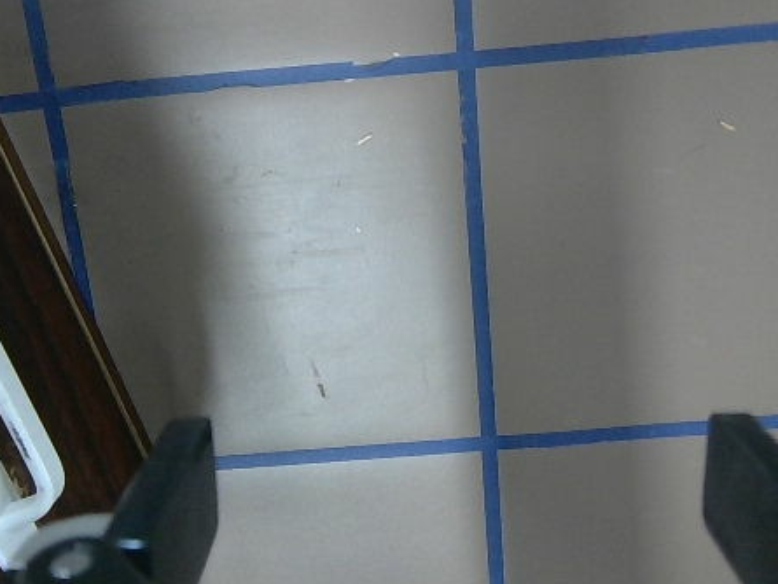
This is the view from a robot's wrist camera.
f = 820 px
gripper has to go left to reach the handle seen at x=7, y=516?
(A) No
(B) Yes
B
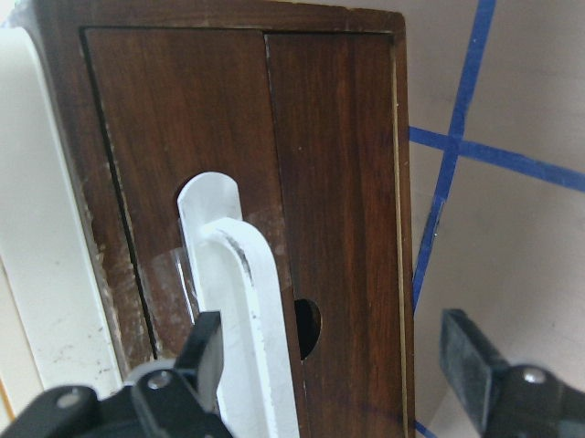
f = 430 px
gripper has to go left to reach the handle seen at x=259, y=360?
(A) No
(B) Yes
B
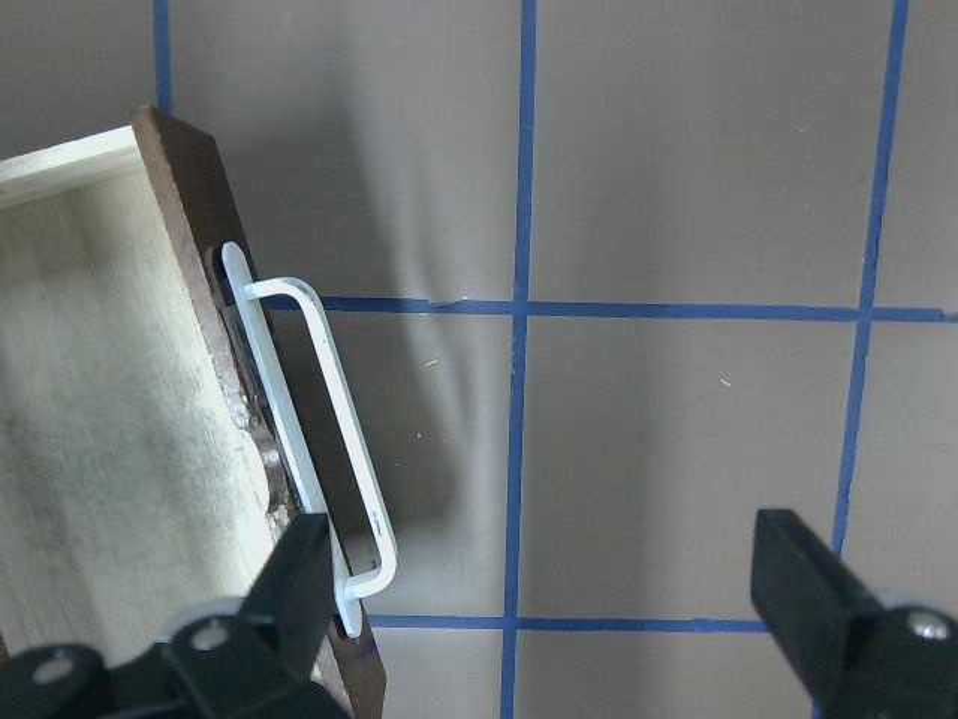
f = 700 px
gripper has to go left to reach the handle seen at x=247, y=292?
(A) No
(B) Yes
B
